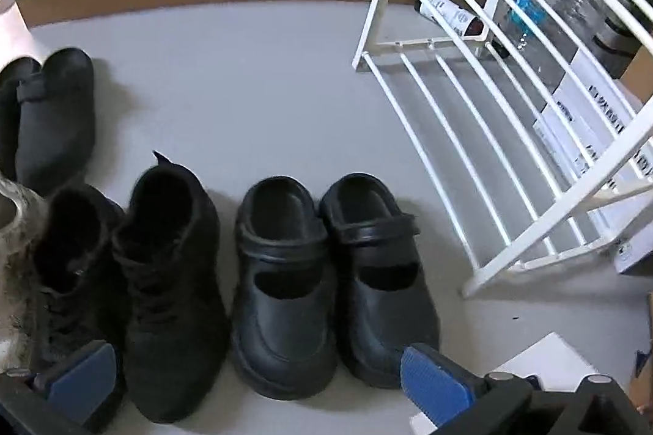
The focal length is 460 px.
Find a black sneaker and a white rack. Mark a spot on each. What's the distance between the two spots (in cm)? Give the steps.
Black sneaker: pixel (167, 285), depth ≈ 45.3 cm
White rack: pixel (571, 202), depth ≈ 34.4 cm
Difference across the image ≈ 38.5 cm
Depth difference = 45.3 - 34.4 = 10.9 cm
Distance = √(difference across the image² + depth difference²) = √(38.5² + 10.9²) = 40.0 cm
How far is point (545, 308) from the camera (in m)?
0.537
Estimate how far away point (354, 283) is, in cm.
47.8
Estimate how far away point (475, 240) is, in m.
0.581
